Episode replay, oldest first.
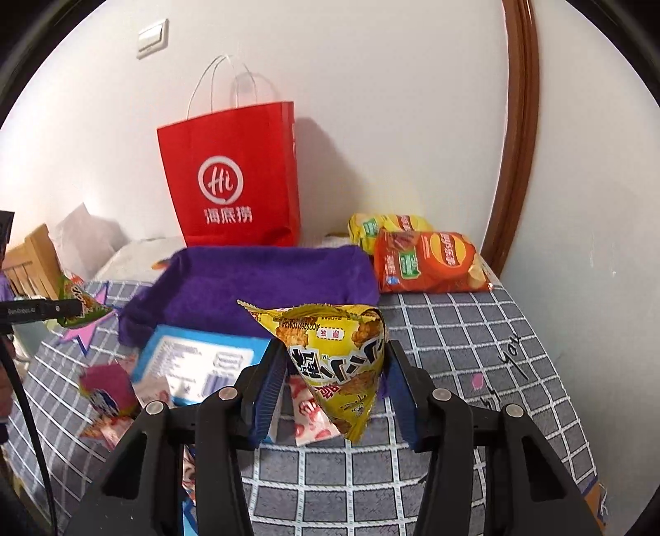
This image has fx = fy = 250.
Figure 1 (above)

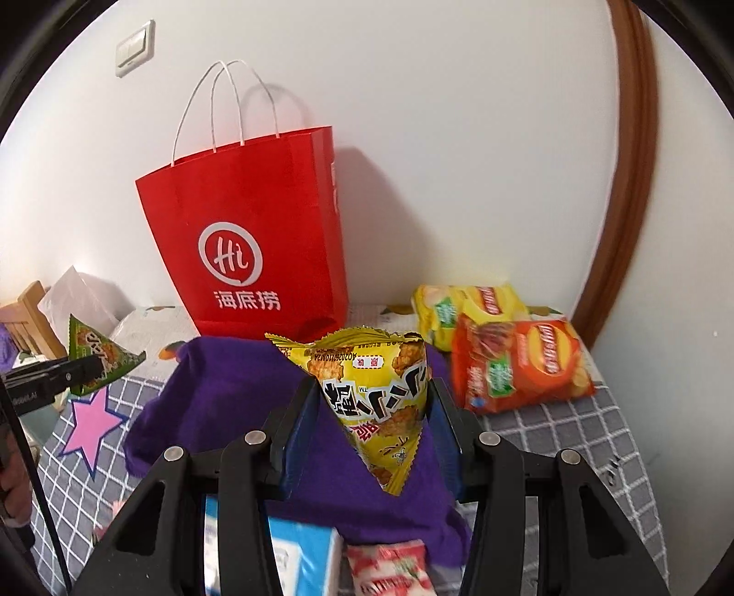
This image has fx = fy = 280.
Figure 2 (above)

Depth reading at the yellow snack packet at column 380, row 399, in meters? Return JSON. {"answer_m": 0.092}
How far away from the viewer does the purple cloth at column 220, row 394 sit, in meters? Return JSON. {"answer_m": 0.311}
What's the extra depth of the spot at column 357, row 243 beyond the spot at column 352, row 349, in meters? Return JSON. {"answer_m": 0.309}
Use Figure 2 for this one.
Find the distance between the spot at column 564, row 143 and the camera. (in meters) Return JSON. {"answer_m": 0.294}
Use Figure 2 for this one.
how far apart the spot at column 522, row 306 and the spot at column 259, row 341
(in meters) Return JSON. {"answer_m": 0.368}
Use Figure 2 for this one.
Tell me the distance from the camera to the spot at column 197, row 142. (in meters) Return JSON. {"answer_m": 0.294}
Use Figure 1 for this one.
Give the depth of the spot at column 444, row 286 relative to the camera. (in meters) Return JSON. {"answer_m": 0.365}
